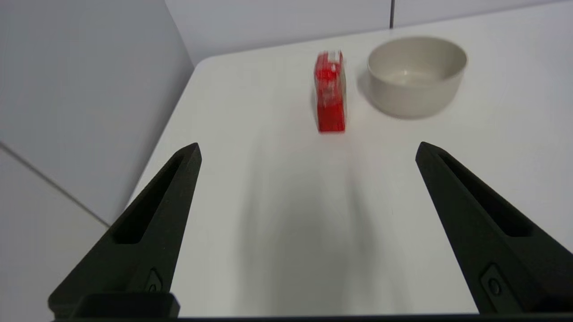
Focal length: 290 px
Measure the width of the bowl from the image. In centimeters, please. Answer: Around 9.7 centimetres
